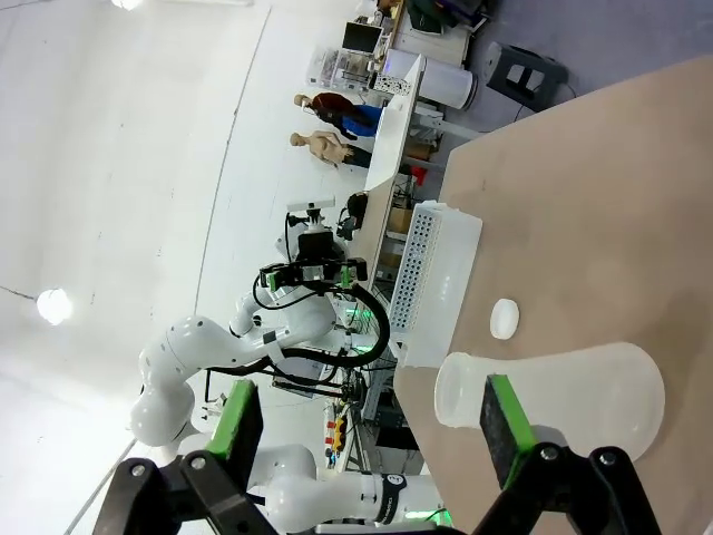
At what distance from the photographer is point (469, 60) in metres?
3.344

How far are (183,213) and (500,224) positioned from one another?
4252 millimetres

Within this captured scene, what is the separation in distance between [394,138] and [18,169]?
4.998 m

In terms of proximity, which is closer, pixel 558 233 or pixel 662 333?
pixel 662 333

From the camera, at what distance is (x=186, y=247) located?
4.251 meters

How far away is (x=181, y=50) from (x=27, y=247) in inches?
124.31

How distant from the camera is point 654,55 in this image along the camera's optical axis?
1061 millimetres

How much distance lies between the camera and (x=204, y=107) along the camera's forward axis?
401.3 centimetres

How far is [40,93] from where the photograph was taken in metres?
3.583

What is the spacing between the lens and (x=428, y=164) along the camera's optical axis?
380.6 centimetres

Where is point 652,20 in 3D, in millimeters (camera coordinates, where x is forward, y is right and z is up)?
(1043, 1150, 987)

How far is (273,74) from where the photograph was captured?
403.4 centimetres

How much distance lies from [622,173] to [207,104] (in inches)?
178.22

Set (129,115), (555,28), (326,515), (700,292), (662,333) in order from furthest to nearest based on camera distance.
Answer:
(129,115)
(555,28)
(326,515)
(662,333)
(700,292)

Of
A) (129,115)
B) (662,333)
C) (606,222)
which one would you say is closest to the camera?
(662,333)

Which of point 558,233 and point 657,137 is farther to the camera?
point 558,233

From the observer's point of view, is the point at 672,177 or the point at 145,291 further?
the point at 145,291

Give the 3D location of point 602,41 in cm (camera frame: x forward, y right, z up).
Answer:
(140.7, 112.6, 106.8)

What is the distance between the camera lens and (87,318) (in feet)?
13.867

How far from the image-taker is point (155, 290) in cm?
428.6

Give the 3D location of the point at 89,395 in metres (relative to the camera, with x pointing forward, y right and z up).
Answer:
(3.813, -3.141, -1.430)

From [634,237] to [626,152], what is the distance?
0.092 meters

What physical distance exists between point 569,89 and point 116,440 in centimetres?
472.3
